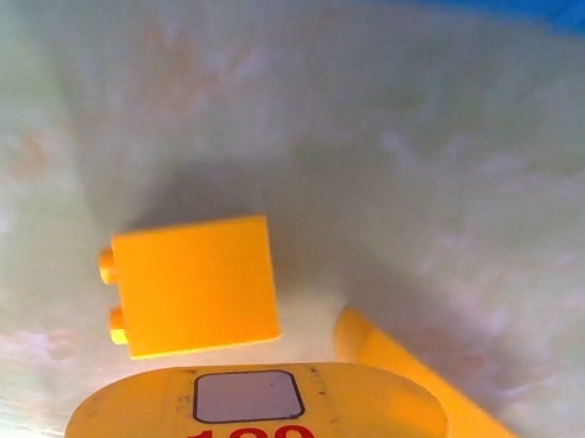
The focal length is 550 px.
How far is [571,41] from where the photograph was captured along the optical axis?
17.6cm

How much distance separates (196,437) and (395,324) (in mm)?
109

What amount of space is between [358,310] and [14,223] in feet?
0.354

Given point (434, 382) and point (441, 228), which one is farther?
point (441, 228)

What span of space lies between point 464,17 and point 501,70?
0.020 m

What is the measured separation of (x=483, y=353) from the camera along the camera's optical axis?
177 millimetres

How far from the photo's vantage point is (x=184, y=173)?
6.40 inches

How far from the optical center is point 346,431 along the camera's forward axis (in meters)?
0.076

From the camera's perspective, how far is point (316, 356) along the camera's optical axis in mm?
170

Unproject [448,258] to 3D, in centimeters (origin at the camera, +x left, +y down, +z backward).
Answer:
(-4.9, 1.3, -17.4)

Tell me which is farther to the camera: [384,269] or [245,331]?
[384,269]

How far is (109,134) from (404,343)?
0.365ft

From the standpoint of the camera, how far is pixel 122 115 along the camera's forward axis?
16.0 cm

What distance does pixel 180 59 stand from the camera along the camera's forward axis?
16.1cm

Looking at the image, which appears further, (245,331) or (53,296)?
(53,296)

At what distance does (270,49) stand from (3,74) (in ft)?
0.256

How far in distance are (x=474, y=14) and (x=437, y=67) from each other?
19mm

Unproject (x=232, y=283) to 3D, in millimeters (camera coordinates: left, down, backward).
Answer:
(15, 16, -134)

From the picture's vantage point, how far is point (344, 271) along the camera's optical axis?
17.0cm

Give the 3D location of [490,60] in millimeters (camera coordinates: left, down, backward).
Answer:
(-60, -48, -173)

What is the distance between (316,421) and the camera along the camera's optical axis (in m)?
0.078
